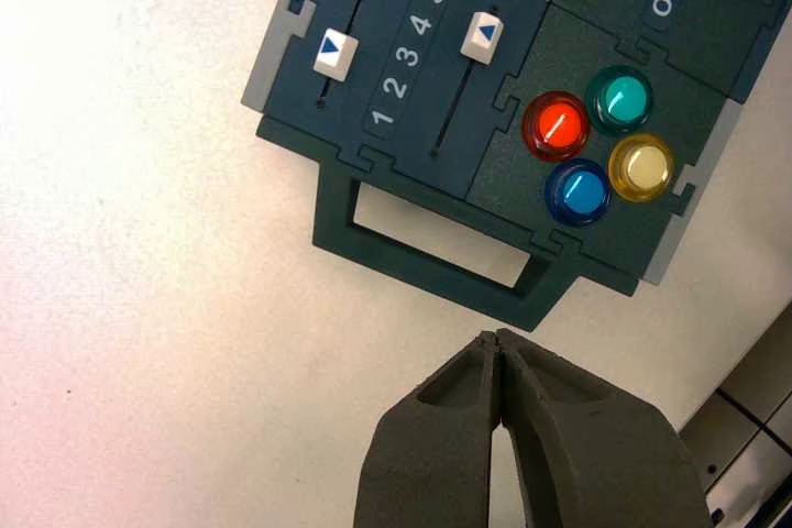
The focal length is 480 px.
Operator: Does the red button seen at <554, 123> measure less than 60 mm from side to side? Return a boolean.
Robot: true
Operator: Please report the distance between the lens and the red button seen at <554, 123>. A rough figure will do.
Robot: I'd estimate 23 cm.
